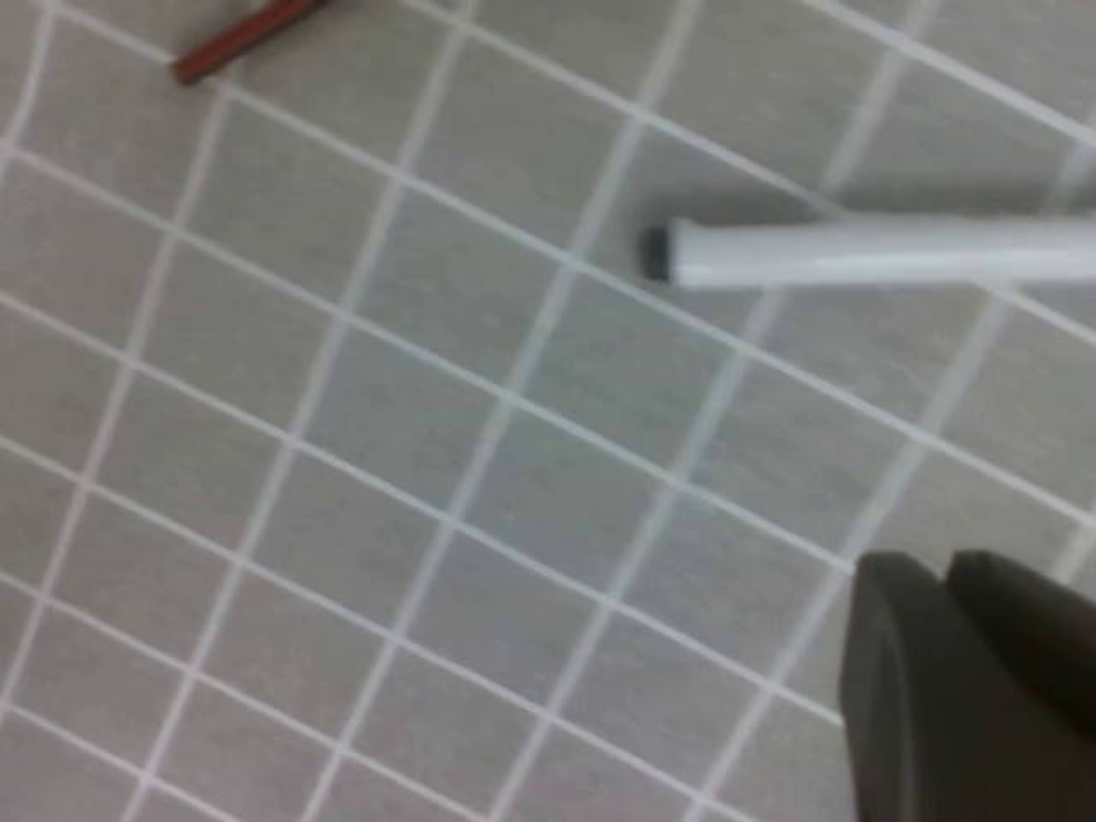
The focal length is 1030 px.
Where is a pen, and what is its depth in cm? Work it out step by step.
Pixel: (891, 252)
Edges: (865, 216), (866, 285)
Apparent size = √((866 − 865)² + (285 − 216)²) = 69 px
Actual size ≈ 1.7 cm
Distance from the camera = focal length × actual size ÷ apparent size = 1030 × 1.7 ÷ 69 = 25.4 cm
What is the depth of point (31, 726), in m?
0.322
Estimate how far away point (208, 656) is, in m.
0.308
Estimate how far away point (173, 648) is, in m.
0.309
